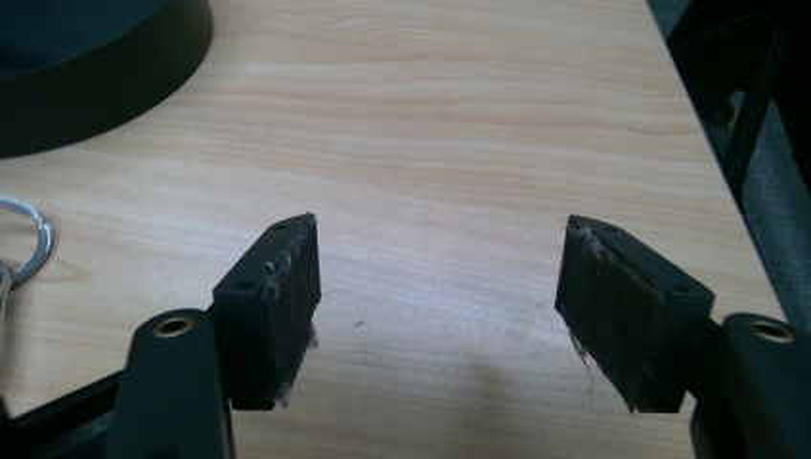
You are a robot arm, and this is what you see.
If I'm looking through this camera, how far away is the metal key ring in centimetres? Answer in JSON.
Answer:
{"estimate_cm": 12}
